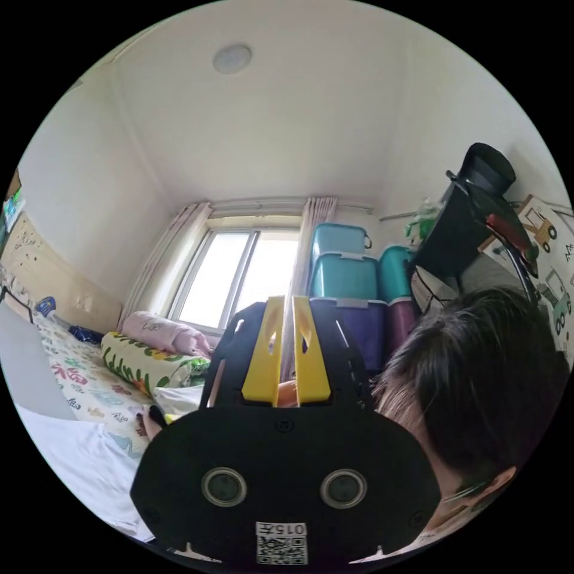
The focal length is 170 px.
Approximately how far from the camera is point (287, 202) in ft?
11.49
